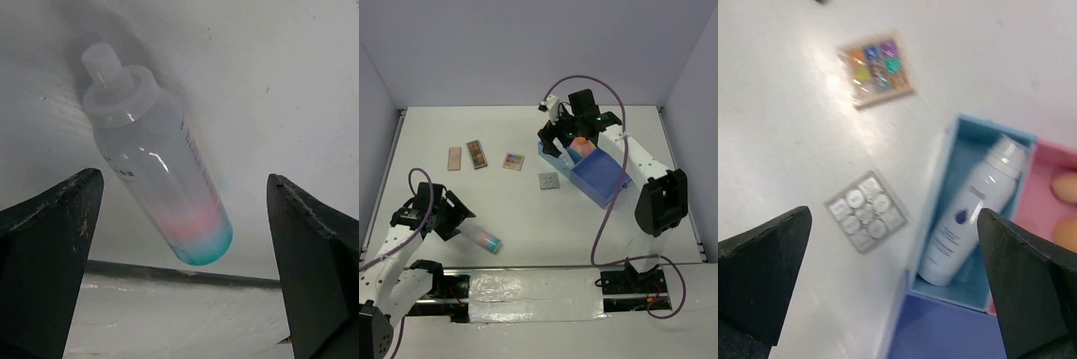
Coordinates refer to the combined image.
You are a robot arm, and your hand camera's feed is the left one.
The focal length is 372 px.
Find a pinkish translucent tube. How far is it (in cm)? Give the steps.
Pixel: (159, 163)
Endpoints: (113, 170), (191, 136)
Size in the image = √((191 − 113)² + (170 − 136)²) = 85 px
Actual size ≈ 4.1 cm
Distance from the camera = focal length × actual size ÷ size in the image = 372 × 4.1 ÷ 85 = 17.9 cm
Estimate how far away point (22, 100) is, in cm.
17.0
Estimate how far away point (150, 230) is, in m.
0.27
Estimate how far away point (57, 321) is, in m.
0.11
